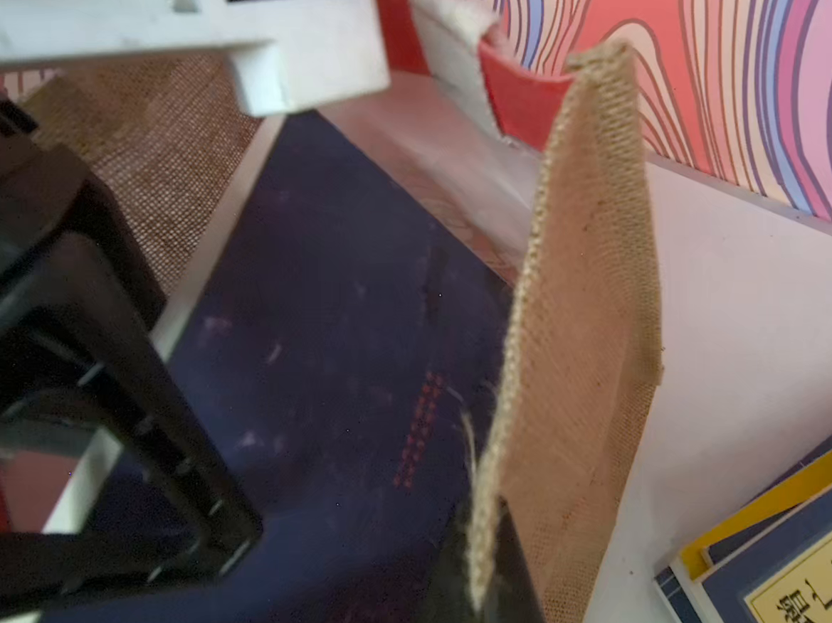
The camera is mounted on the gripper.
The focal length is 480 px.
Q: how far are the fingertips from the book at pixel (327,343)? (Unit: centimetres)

10.1

